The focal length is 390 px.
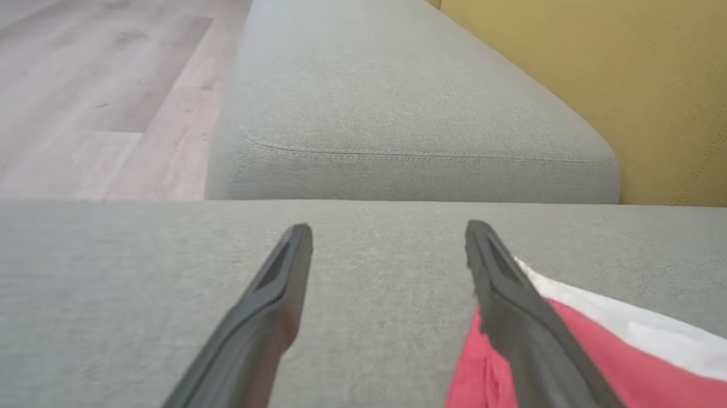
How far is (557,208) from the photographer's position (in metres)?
0.334

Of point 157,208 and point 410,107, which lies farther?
point 410,107

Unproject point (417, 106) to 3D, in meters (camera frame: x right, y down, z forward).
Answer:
(0.069, -0.126, 0.498)

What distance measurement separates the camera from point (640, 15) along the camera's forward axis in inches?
21.80

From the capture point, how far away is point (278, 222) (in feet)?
0.898

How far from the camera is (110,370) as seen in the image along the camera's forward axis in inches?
6.76

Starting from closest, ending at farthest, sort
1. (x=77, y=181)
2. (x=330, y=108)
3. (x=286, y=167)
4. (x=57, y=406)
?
(x=57, y=406)
(x=286, y=167)
(x=330, y=108)
(x=77, y=181)

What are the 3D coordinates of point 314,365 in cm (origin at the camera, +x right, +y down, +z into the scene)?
(-2.2, 7.4, 18.1)

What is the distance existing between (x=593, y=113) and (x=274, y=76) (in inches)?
20.55

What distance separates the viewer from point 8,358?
172mm

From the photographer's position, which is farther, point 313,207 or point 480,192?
point 480,192

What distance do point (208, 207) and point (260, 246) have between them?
59mm

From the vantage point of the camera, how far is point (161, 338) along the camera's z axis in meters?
0.187

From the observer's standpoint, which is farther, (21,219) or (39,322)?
(21,219)

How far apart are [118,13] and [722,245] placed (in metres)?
2.334

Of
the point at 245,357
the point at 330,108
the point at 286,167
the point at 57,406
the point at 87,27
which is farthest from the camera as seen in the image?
the point at 87,27

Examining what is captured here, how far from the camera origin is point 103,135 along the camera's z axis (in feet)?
3.307

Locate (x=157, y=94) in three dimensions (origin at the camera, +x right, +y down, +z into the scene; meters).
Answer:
(-0.633, -0.338, 1.224)

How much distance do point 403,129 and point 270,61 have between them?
247 mm

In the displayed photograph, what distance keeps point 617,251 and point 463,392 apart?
187 mm

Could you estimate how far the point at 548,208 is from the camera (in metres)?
0.332

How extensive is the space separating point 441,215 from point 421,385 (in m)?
0.151

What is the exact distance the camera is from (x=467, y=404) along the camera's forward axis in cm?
16.4
